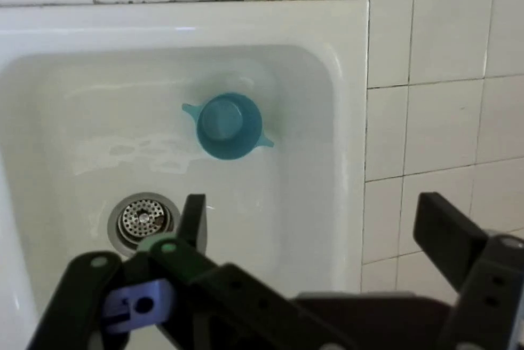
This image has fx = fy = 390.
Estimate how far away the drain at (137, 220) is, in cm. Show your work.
Real size ~ 10.9 cm
Opposite edges: (109, 237), (171, 201)
Size in pixels = sqrt((171 - 109)**2 + (237 - 201)**2) = 72 px
Distance from the camera = focal length * real size / size in pixels = 390 * 10.9 / 72 = 59.0 cm
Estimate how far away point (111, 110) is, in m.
0.55
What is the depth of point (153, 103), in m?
0.56
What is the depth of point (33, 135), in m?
0.49
